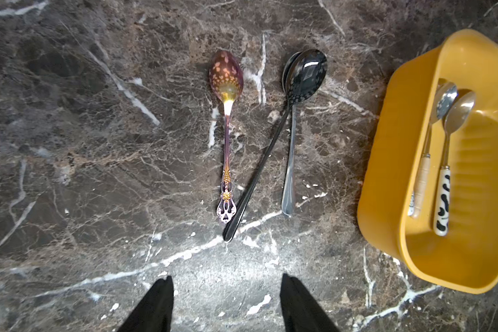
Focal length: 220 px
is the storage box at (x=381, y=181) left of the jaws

no

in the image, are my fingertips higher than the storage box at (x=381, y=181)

No.

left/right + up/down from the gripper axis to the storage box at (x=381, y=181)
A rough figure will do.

It's 17 cm to the right and 4 cm down in the gripper's frame.

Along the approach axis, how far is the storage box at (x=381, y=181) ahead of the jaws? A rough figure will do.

14 cm more.

